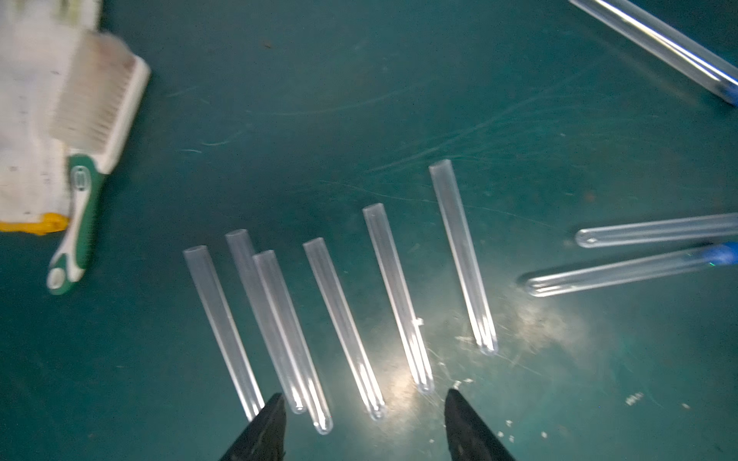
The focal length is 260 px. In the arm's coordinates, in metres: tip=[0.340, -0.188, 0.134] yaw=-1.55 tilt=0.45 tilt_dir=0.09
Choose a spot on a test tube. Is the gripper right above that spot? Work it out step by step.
Test tube: pixel (408, 322)
Spot straight below the gripper: (370, 302)
Gap right in the picture ≈ 0.032 m
Gap up in the picture ≈ -0.016 m
Picture right, in the arm's axes = (cos(yaw), sin(yaw)) = (cos(-1.55), sin(-1.55)) = (0.021, -1.000)
Picture up, in the arm's axes = (-sin(yaw), cos(yaw)) = (1.000, 0.021)
Move = gap right × picture right + gap up × picture up = 0.032 × (0.021, -1.000) + (-0.016) × (1.000, 0.021) = (-0.015, -0.032) m
Goal = tip + move = (0.340, -0.188) + (-0.015, -0.032) = (0.325, -0.220) m
Length of the move = √((-0.015)² + (-0.032)²) = 0.035 m
Lined up (within 0.02 m)? 0.035 ≥ 0.02, so no
